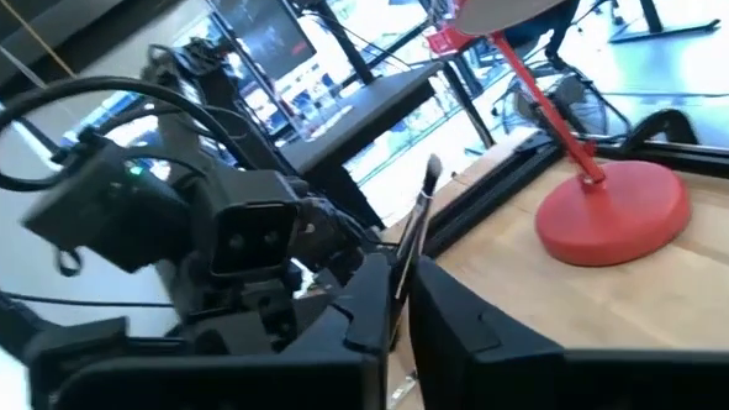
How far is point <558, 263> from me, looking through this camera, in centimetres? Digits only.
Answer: 43.3
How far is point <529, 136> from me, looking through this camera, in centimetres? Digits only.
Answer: 66.7
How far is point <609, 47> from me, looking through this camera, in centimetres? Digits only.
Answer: 318.1
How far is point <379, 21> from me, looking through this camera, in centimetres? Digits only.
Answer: 321.2
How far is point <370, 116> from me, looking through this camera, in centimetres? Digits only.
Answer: 94.9
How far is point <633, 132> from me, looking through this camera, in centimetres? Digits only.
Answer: 48.2
